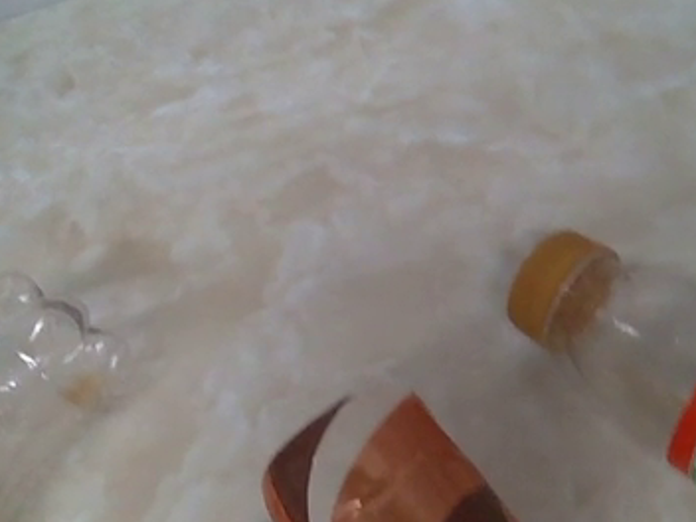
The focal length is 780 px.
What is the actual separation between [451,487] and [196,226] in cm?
19.8

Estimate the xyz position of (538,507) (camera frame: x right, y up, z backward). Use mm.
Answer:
(63, -81, -248)

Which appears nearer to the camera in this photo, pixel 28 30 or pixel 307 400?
pixel 307 400

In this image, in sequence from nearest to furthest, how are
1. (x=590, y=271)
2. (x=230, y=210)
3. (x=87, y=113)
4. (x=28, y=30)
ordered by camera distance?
(x=590, y=271)
(x=230, y=210)
(x=87, y=113)
(x=28, y=30)

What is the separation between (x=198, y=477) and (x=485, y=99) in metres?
0.208

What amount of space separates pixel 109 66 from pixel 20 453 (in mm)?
231

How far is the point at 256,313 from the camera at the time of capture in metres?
0.323

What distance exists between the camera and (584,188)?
0.318m

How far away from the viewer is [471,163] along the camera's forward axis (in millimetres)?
341

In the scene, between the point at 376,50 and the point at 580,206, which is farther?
the point at 376,50

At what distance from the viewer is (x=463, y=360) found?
0.940ft

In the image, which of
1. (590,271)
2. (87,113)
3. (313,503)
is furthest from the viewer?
(87,113)

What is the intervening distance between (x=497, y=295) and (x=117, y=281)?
0.168m

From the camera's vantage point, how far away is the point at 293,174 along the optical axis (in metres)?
0.363

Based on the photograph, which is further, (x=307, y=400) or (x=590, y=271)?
(x=307, y=400)

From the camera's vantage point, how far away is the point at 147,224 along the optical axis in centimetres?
36.8

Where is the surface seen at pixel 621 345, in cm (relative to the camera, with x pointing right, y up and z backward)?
(8.6, -2.6, -23.9)

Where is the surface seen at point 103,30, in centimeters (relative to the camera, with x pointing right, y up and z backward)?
(-14.0, 13.2, -46.6)

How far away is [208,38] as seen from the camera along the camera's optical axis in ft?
1.435

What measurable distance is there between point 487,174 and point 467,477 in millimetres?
160

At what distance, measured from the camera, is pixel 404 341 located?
11.71 inches

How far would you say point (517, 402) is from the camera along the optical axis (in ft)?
0.890

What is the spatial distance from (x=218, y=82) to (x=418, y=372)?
206 mm
